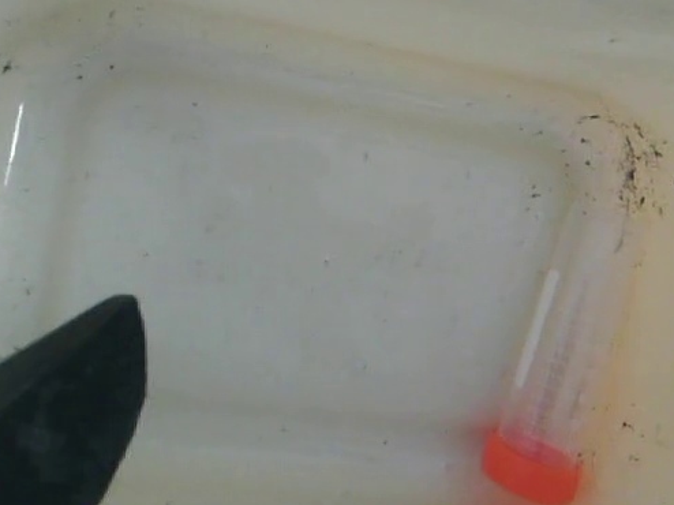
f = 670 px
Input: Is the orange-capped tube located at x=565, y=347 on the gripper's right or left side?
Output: right
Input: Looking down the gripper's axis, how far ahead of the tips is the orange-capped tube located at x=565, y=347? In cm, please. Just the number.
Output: 11.3
